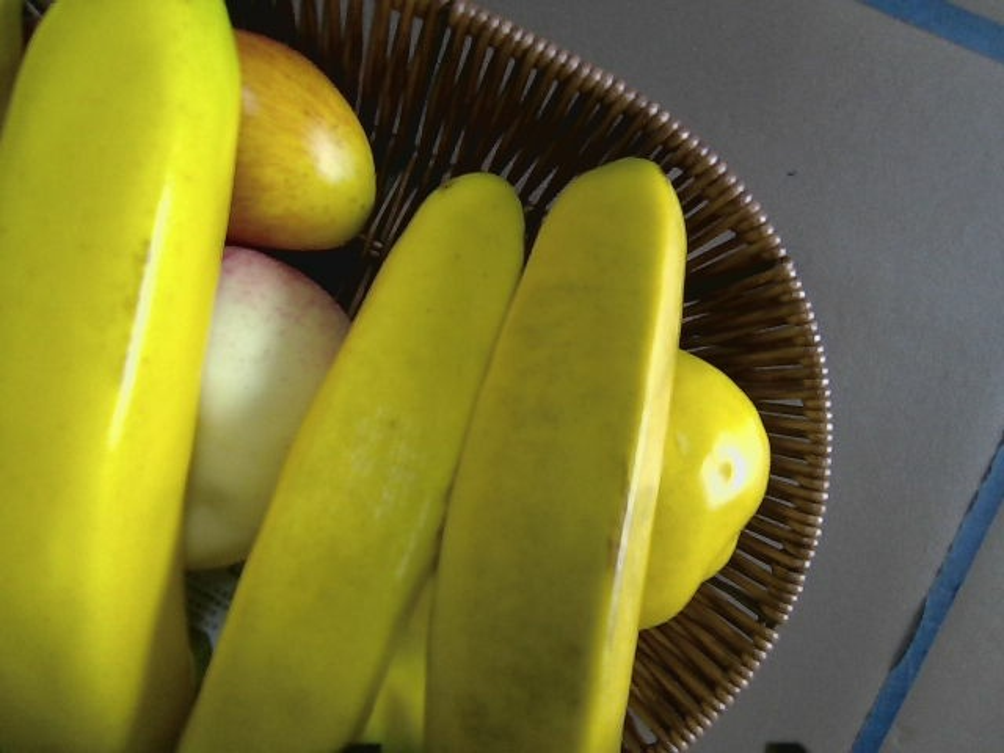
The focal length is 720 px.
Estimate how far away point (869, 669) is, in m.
0.26
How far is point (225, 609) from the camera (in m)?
0.16
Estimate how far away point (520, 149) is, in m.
0.21
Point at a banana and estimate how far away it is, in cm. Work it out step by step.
Location: (552, 498)
Endpoints: (465, 445), (660, 473)
Span in the image = sqrt((660 - 465)^2 + (473 - 445)^2) = 197 px
Physical span ≈ 3.9 cm
Depth = focal length * physical span / span in the image = 720 * 3.9 / 197 = 14.3 cm
